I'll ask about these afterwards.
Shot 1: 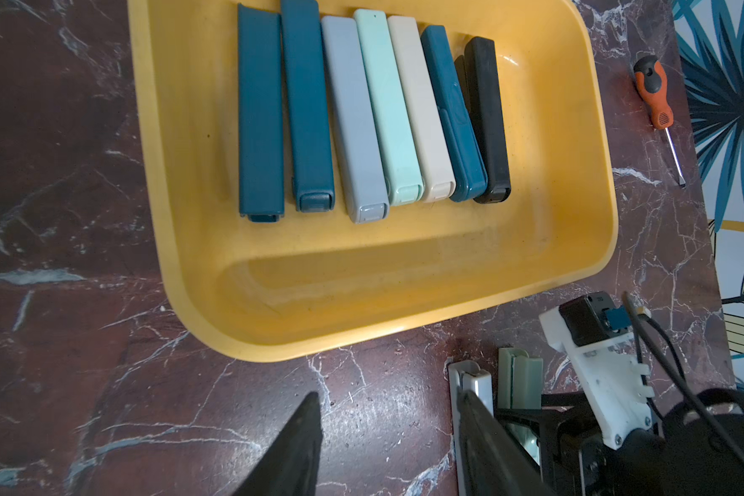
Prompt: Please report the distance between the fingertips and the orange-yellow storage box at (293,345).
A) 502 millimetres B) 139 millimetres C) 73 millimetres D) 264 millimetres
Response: C) 73 millimetres

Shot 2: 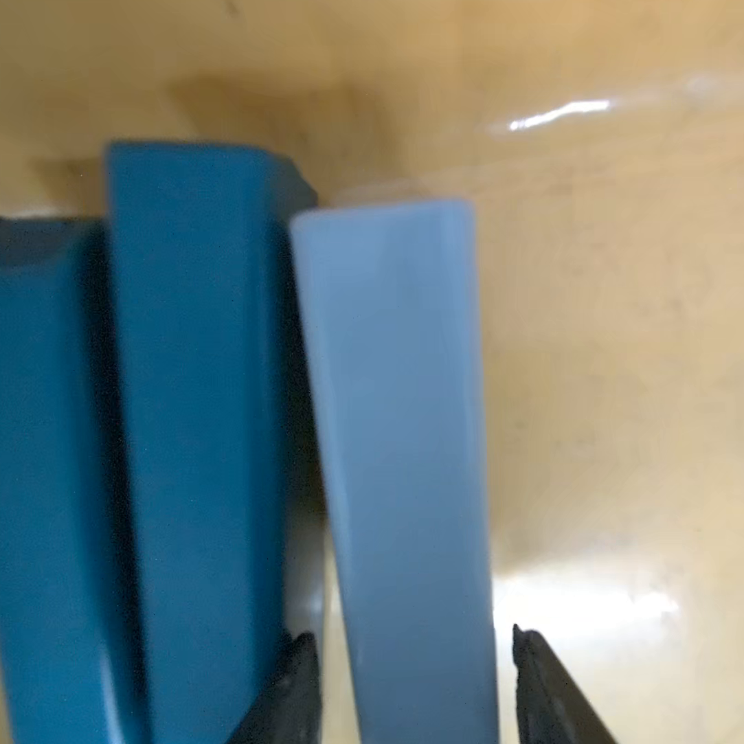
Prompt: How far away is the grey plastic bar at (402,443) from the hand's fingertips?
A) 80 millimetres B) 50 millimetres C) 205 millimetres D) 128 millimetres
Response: B) 50 millimetres

